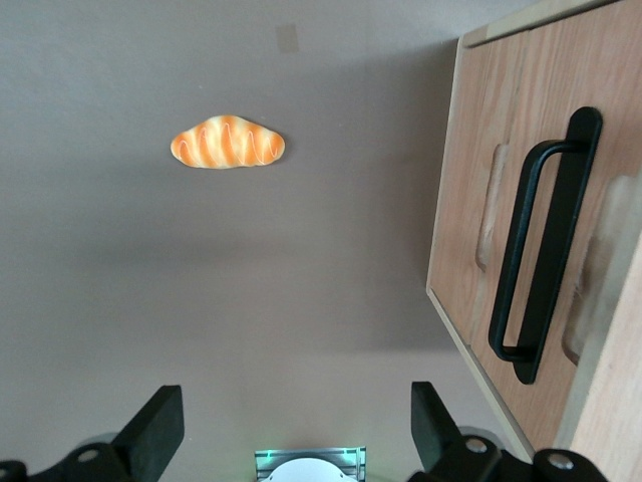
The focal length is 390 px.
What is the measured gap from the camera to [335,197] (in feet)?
1.711

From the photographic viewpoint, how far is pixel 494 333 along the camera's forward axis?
0.295m

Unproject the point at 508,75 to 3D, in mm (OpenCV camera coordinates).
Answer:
(164, -152, 344)

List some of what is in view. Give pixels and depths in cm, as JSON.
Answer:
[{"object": "top drawer", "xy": [522, 201], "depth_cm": 26.0}, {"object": "croissant", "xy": [228, 143], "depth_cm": 46.0}]

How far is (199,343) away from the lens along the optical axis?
0.596 metres

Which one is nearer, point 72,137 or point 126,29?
point 126,29

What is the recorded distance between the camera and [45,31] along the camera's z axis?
0.448 m

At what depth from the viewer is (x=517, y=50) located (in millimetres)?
329

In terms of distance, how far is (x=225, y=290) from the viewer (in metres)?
0.566

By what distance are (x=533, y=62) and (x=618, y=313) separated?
0.667ft

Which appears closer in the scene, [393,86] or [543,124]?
[543,124]

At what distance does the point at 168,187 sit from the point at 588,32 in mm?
463

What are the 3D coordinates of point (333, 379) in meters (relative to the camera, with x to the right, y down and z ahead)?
(0.015, 0.212, 0.623)

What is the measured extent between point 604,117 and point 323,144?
1.050 feet

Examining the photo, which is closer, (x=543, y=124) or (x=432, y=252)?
(x=543, y=124)

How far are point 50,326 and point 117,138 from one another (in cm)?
31.2

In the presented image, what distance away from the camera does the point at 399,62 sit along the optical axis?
46.6cm

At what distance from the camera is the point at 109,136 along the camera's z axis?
0.490 meters
